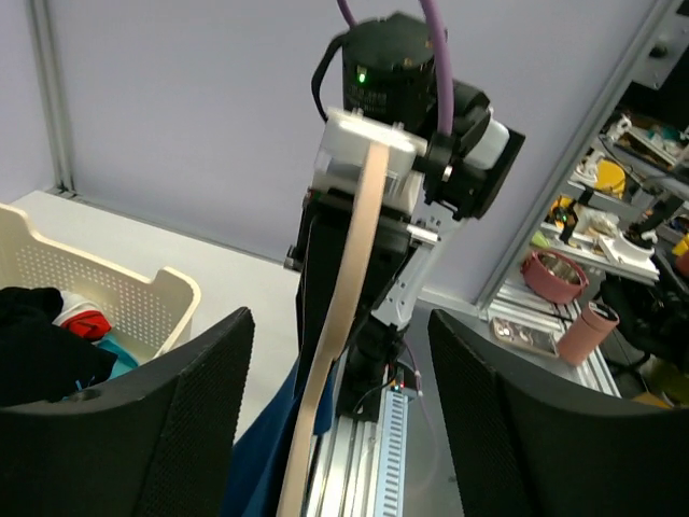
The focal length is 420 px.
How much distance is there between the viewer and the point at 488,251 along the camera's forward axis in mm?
920

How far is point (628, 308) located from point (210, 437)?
7.012ft

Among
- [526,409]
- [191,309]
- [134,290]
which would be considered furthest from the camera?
[134,290]

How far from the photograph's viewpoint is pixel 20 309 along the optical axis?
0.497 metres

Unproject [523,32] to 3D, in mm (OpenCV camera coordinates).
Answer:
(294, -380, 687)

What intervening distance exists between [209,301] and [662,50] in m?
0.967

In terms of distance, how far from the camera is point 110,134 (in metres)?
0.913

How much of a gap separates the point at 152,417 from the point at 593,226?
1640mm

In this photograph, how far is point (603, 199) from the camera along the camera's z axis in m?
0.886

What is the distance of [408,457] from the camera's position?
0.642 metres

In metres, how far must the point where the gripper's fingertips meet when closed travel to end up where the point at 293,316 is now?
0.684

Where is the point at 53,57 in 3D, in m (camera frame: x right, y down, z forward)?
(-0.585, -0.409, 0.828)

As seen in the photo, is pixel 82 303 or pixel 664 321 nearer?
pixel 82 303

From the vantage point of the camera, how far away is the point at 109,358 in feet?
1.683

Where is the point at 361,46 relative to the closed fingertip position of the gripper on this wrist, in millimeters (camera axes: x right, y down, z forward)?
(10, -142, 88)

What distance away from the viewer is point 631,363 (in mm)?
2082

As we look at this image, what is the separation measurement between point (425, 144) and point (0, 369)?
1.579ft

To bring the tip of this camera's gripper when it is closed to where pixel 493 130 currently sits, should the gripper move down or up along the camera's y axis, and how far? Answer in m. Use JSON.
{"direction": "up", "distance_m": 0.173}

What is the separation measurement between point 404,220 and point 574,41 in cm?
65.4

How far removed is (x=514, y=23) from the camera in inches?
26.83

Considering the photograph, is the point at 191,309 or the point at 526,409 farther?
the point at 191,309

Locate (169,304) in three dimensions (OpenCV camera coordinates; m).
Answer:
(-0.245, 0.058, 0.579)

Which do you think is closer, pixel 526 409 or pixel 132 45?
pixel 526 409

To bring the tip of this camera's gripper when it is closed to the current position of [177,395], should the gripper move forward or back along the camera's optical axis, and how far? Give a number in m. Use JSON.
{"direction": "back", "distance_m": 0.069}

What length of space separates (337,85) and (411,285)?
419mm

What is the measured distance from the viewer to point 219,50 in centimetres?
77.8

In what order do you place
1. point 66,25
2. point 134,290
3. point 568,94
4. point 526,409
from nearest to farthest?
point 526,409, point 134,290, point 568,94, point 66,25
